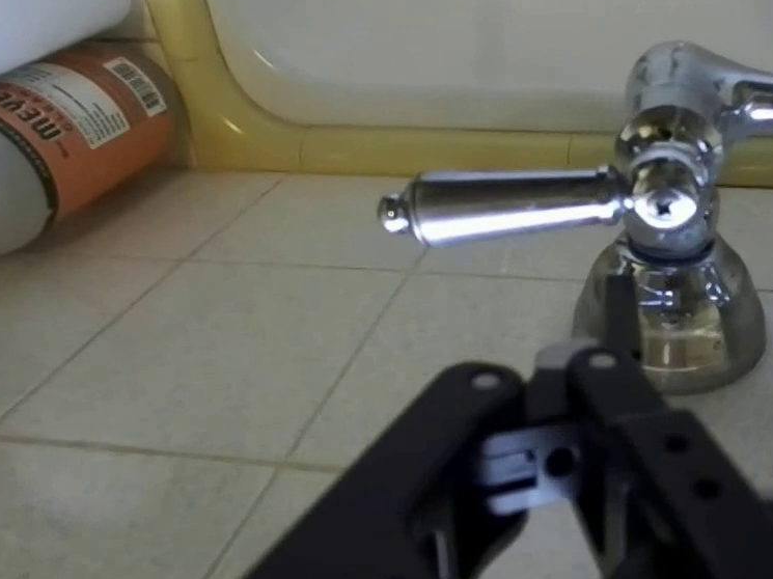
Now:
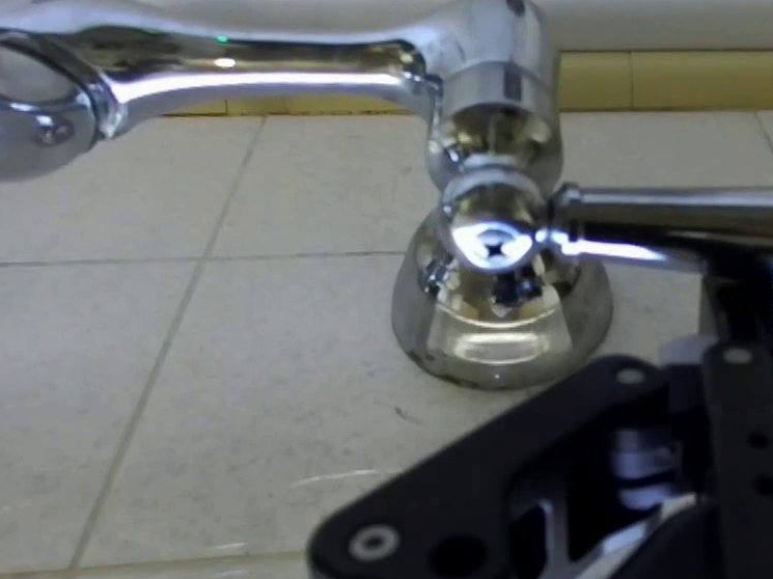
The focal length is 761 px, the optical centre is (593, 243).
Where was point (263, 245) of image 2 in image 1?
out of view
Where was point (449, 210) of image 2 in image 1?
moved
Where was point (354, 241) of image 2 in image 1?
out of view
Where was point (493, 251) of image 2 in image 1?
moved
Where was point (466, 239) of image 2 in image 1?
moved
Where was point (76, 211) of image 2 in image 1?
out of view
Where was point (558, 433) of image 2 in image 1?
on the gripper
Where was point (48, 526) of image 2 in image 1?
out of view
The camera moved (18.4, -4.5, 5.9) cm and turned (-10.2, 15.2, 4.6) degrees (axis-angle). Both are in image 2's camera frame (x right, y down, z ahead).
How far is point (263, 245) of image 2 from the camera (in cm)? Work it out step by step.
Match in image 1: out of view, so can't triangulate
Estimated depth ≈ 26.7 cm
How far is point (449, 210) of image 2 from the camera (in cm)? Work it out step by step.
Match in image 1: it moved, so can't triangulate
Estimated depth ≈ 14.8 cm
